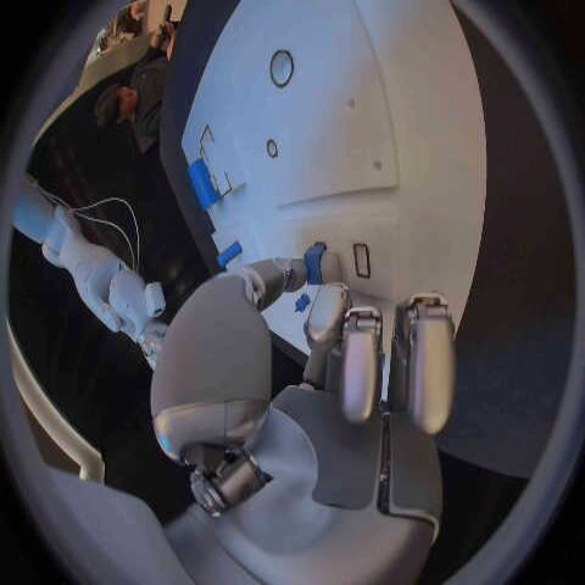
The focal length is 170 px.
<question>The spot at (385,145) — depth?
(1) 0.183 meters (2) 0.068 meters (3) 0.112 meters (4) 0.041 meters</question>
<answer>(2) 0.068 meters</answer>
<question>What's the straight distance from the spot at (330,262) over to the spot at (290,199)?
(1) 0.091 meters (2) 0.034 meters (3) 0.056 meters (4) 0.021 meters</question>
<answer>(3) 0.056 meters</answer>
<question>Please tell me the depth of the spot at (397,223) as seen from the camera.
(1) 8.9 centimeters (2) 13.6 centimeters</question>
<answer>(1) 8.9 centimeters</answer>
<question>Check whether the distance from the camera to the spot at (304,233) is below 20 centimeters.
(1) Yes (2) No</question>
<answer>(1) Yes</answer>
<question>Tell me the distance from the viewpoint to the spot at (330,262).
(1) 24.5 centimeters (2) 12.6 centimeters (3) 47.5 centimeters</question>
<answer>(2) 12.6 centimeters</answer>
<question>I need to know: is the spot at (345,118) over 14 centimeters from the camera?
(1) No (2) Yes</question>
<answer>(1) No</answer>
